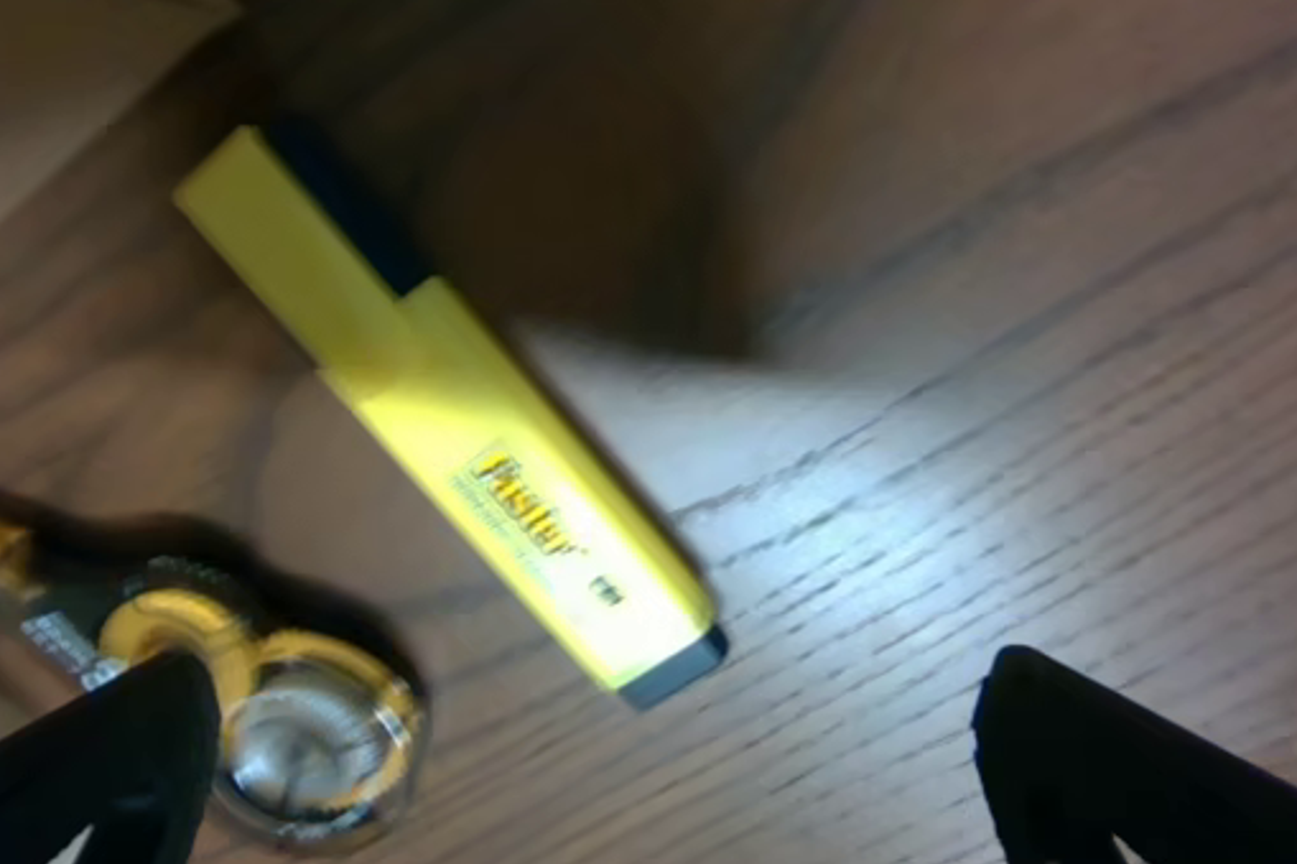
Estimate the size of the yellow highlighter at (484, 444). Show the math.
True size ≈ 11.9 cm
Edge pixels: (222, 144), (691, 681)
Size in the image = √((691 - 222)² + (681 - 144)²) = 713 px
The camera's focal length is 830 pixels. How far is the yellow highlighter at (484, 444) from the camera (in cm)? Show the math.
Depth = focal length × true size / size in the image = 830 × 11.9 / 713 = 13.9 cm
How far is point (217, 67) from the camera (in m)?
0.13
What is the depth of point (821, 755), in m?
0.16
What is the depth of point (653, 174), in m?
0.13
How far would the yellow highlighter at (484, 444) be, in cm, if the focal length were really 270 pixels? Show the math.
Depth = focal length × true size / size in the image = 270 × 11.9 / 713 = 4.5 cm
